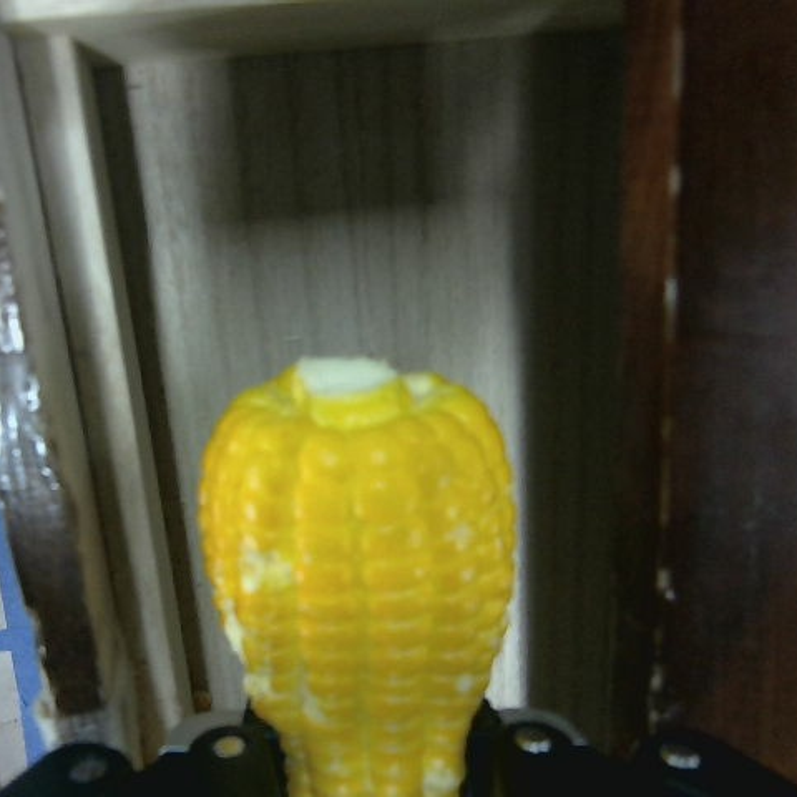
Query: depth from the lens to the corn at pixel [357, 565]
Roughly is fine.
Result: ~10 cm
